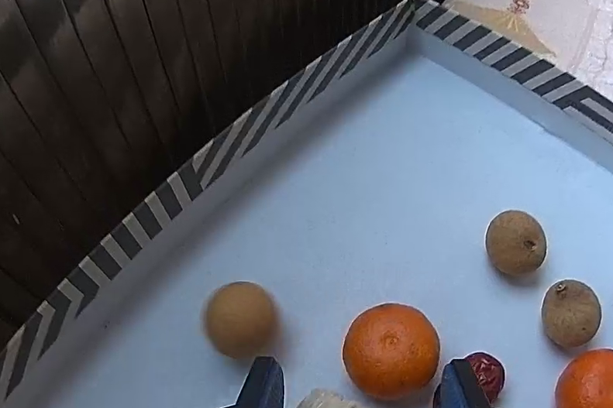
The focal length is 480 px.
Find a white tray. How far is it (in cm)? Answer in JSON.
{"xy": [359, 188], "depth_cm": 20.2}
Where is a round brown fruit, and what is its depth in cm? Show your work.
Position in the image: (514, 234)
Edge pixels: (507, 211), (523, 274)
Apparent span = sqrt((523 - 507)^2 + (274 - 211)^2) = 65 px
True span ≈ 2.5 cm
Depth = focal length * true span / apparent span = 480 * 2.5 / 65 = 18.5 cm
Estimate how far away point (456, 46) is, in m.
0.22
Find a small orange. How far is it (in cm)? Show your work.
Position in the image: (389, 342)
Edge pixels: (347, 372), (434, 328)
Apparent span = sqrt((434 - 347)^2 + (372 - 328)^2) = 97 px
True span ≈ 3.1 cm
Depth = focal length * true span / apparent span = 480 * 3.1 / 97 = 15.3 cm
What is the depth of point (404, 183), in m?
0.20
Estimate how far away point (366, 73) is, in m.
0.22
